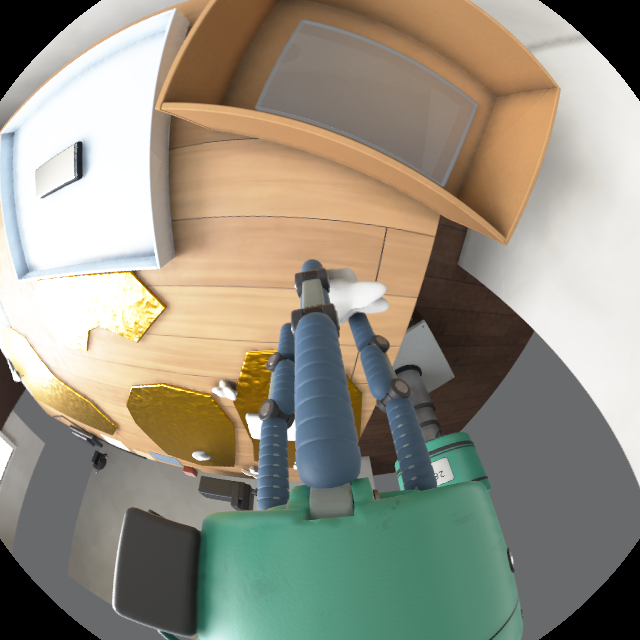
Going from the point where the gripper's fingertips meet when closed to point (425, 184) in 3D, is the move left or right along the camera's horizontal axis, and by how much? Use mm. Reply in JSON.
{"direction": "right", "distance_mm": 95}

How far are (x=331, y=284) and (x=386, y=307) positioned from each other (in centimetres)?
4.5

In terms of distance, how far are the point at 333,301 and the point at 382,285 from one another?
0.117ft

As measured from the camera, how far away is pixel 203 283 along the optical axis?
0.372 metres

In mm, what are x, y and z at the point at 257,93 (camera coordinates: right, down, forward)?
(-85, -309, 203)

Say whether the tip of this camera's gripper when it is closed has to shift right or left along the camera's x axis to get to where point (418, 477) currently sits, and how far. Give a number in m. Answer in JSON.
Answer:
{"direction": "right", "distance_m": 0.043}

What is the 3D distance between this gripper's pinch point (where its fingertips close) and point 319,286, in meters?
0.062

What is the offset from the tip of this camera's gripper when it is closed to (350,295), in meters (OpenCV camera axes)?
(0.020, -0.014, -0.016)

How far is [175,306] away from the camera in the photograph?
0.393 m

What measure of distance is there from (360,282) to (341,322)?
0.035m

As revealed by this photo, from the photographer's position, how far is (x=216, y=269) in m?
0.360

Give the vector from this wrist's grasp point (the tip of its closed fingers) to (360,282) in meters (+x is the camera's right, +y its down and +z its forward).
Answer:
(0.027, -0.023, -0.018)

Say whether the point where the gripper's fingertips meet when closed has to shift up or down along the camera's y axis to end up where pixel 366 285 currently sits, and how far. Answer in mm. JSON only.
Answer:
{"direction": "up", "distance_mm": 21}

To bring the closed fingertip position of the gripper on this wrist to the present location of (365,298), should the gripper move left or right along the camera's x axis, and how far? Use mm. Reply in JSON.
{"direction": "right", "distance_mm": 31}

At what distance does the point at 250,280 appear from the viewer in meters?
0.377

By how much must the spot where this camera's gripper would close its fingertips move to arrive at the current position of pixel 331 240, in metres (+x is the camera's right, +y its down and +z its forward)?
(0.017, -0.120, 0.171)

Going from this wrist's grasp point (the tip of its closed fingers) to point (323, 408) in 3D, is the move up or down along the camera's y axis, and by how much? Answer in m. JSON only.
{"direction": "down", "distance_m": 0.024}

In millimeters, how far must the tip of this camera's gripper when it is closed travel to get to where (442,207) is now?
217

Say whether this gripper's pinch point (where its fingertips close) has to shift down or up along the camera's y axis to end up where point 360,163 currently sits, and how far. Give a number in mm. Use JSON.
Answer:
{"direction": "up", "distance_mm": 169}

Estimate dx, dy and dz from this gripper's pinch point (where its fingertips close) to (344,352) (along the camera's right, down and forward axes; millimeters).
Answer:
(50, 70, 303)
